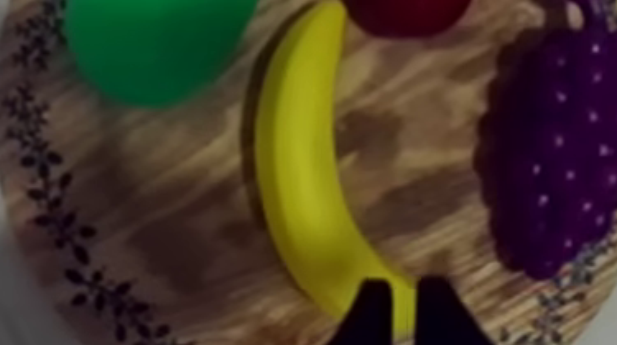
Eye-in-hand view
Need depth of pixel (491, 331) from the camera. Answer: 0.298 m
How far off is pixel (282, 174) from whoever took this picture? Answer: 0.247 m
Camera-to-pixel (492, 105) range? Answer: 0.296 m
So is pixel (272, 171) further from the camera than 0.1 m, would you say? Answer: Yes
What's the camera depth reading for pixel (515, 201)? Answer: 0.278 m
